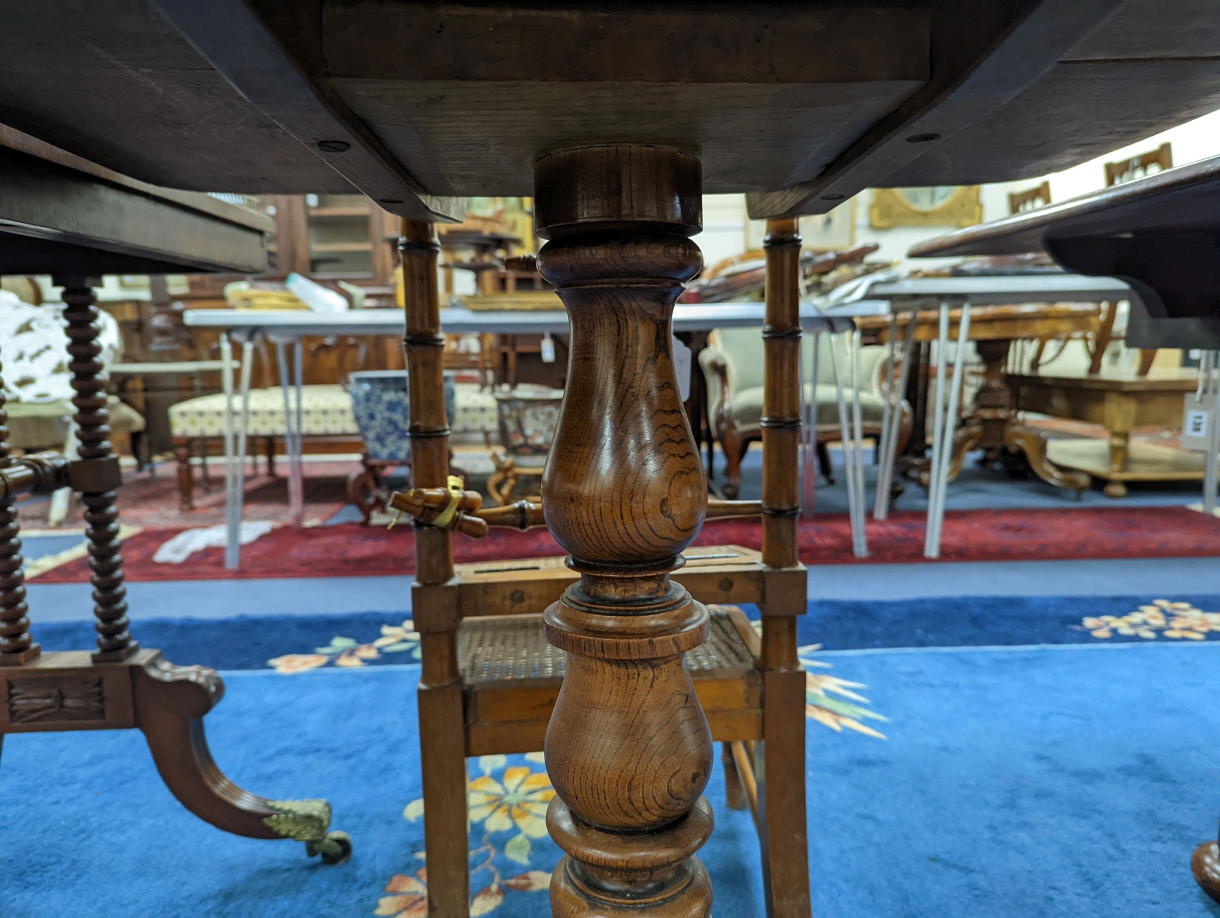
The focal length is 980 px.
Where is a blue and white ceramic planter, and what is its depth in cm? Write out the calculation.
Location: (388, 411)
Endpoints: (364, 371), (410, 459)
Size in pixels = √((410 - 364)² + (459 - 371)²) = 99 px
Real size ≈ 26.4 cm
Distance = focal length · real size / size in pixels = 980 · 26.4 / 99 = 261.3 cm
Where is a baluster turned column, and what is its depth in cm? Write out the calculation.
Location: (96, 472)
Endpoints: (78, 278), (115, 658)
Size in pixels = √((115 - 78)² + (658 - 278)²) = 382 px
Real size ≈ 45.4 cm
Distance = focal length · real size / size in pixels = 980 · 45.4 / 382 = 116.5 cm
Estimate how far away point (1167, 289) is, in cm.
123.4
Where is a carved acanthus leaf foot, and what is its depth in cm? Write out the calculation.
Location: (309, 828)
Endpoints: (266, 801), (350, 855)
Size in pixels = √((350 - 266)² + (855 - 801)²) = 100 px
Real size ≈ 11.7 cm
Distance = focal length · real size / size in pixels = 980 · 11.7 / 100 = 114.7 cm
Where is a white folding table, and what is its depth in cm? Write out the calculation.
Location: (481, 322)
Endpoints: (222, 376), (852, 366)
Size in pixels = √((852 - 222)² + (376 - 366)²) = 630 px
Real size ≈ 144.5 cm
Distance = focal length · real size / size in pixels = 980 · 144.5 / 630 = 224.8 cm
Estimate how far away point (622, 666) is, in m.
0.801
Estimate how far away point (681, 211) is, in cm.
78.5
